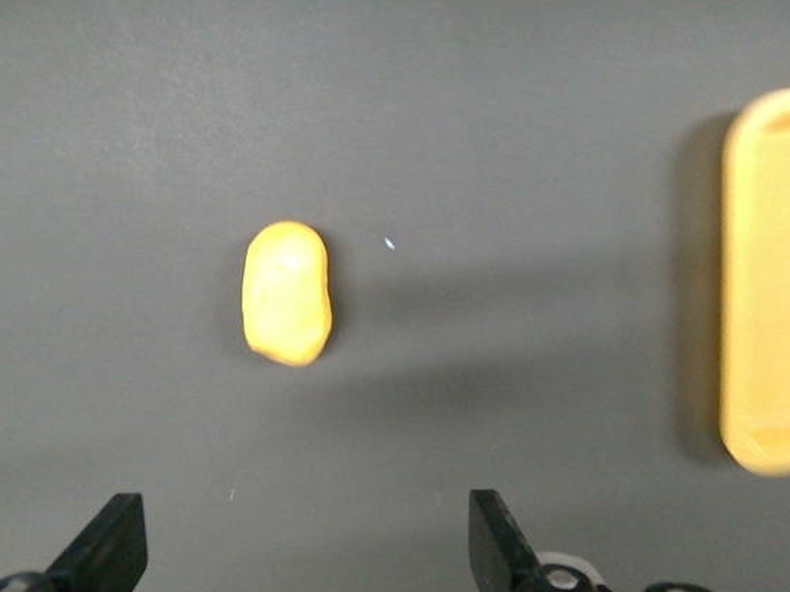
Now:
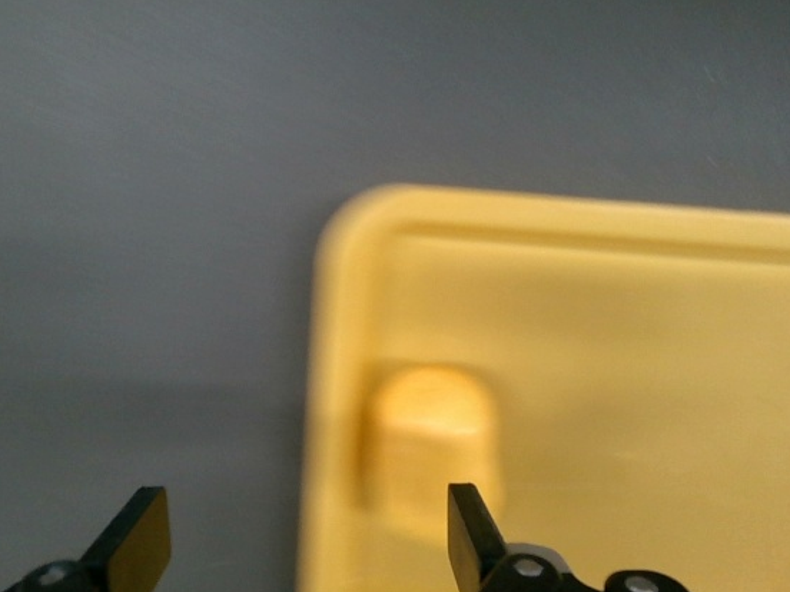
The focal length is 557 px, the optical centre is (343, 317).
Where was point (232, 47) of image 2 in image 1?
[623, 33]
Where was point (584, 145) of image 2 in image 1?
out of view
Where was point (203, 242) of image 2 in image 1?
[612, 172]
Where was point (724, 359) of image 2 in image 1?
out of view
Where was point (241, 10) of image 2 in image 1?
[628, 6]
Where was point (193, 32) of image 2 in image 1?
[597, 28]
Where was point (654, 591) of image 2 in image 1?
on the gripper
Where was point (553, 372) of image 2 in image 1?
out of view
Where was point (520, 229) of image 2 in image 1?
out of view
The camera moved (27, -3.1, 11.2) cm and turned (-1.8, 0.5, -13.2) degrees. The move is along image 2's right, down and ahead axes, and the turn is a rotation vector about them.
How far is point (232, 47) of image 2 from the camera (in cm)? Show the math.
Match in image 1: (623, 33)
Lens distortion: small
Corrected for the turn = (623, 33) rotated by (1.8, -0.5, 13.2) degrees = (681, 84)
Parallax in x = 681 − 232 = 449 px
Pixels from centre = 681 − 343 = 338 px
Depth = (focal length × move right − pixels from centre × move ahead) ÷ parallax = (557 × 27 − 338 × 11.2) ÷ 449 = (15039 − 3785.6) ÷ 449 = 11253.4 ÷ 449 = 25.1 cm
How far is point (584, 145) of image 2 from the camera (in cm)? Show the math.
Match in image 1: out of view, so can't triangulate
Depth by eye ≈ 25.3 cm
